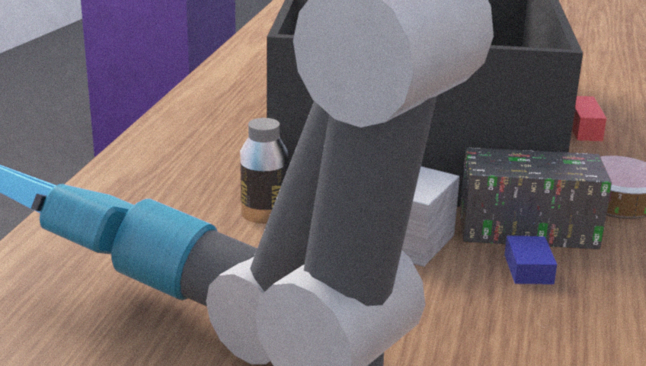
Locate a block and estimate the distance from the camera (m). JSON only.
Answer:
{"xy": [530, 260], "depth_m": 0.854}

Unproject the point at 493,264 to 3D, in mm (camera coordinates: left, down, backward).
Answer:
(-156, 75, -886)

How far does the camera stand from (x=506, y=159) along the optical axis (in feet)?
3.023

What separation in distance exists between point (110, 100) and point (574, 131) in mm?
1925

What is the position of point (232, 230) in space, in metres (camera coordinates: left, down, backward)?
(0.087, 0.046, -0.932)

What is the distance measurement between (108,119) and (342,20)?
97.49 inches

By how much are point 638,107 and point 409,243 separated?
52.3cm

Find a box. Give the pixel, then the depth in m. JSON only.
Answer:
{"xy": [534, 197], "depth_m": 0.895}

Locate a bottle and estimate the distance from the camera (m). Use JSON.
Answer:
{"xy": [261, 169], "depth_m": 0.920}

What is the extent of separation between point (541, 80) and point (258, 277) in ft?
1.246

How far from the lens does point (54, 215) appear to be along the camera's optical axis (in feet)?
2.453

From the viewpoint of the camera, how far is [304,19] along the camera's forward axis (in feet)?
1.629

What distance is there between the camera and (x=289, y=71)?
0.941 metres

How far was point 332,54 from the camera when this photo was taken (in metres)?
0.493

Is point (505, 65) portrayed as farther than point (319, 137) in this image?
Yes

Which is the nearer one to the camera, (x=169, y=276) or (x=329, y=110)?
(x=329, y=110)

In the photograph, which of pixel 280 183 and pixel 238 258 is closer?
pixel 238 258

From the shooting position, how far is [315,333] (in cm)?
57.3

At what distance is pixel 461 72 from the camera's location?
514 millimetres

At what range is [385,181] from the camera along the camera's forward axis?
1.736 feet
